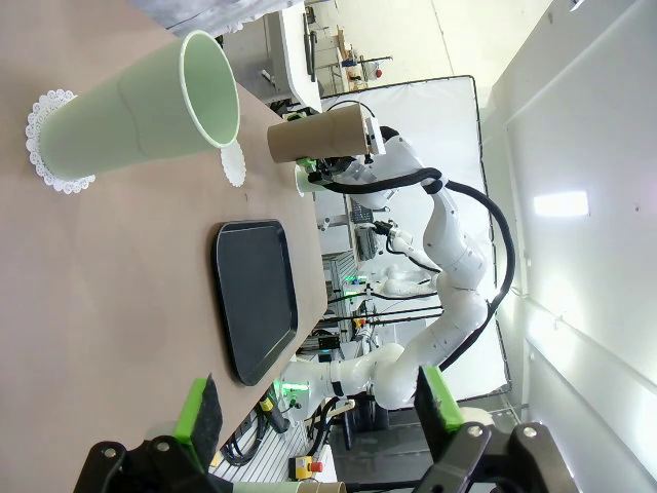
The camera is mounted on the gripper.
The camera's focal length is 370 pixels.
<question>Between the surface at (179, 69) and the surface at (429, 62), which is at greater depth?</question>
<answer>the surface at (429, 62)</answer>
<question>Between the surface at (520, 62) and the surface at (31, 313), which is at greater depth?</question>
<answer>the surface at (520, 62)</answer>
<question>Between the surface at (594, 320) and the surface at (392, 80), which is at greater depth?</question>
<answer>the surface at (392, 80)</answer>
<question>Compute the norm of the vector from the surface at (594, 320) to the surface at (429, 62). [m]</question>
<answer>3.16 metres</answer>
